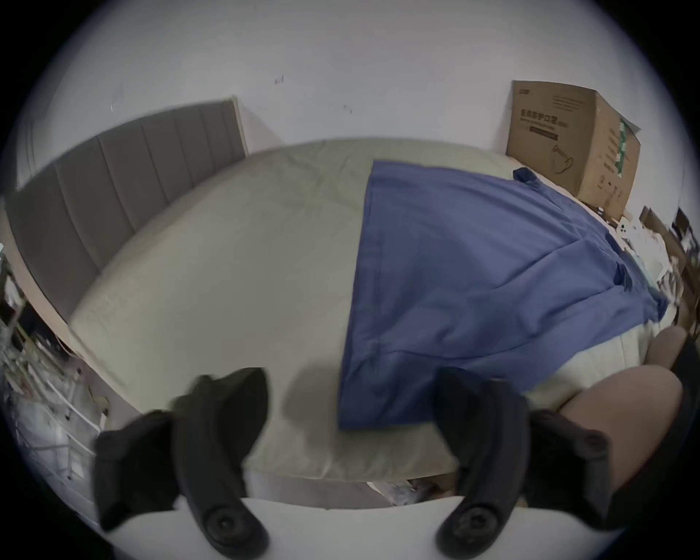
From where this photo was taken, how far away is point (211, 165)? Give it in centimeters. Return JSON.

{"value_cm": 65.9}

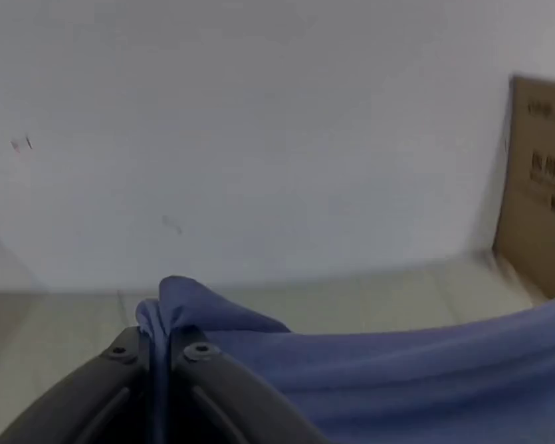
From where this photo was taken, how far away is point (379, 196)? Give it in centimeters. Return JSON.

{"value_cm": 92.2}

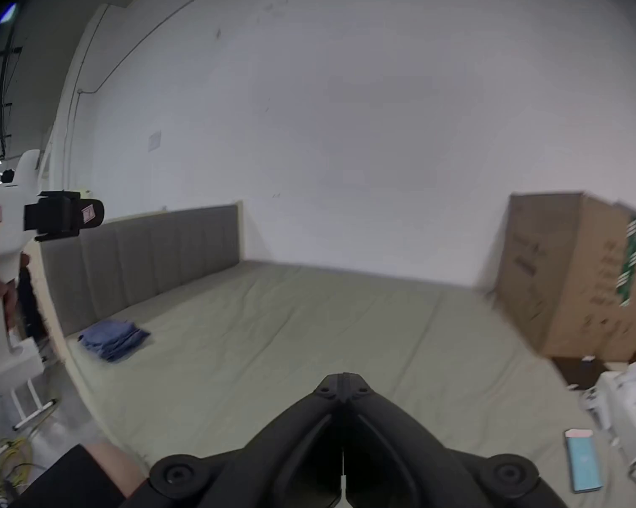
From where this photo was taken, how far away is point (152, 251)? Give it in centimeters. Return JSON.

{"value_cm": 92.2}

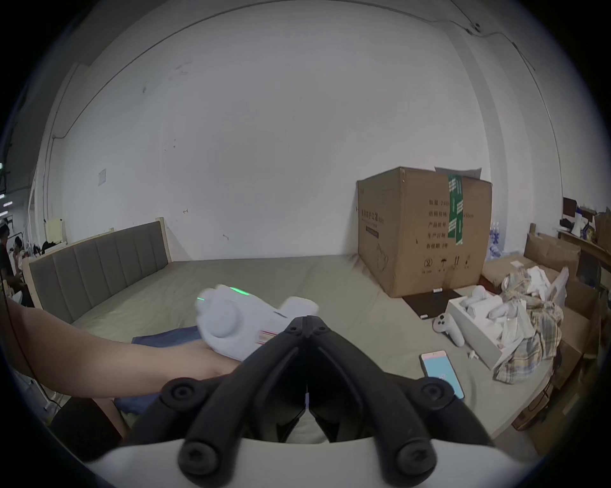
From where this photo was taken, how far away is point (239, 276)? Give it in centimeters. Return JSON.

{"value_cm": 94.1}

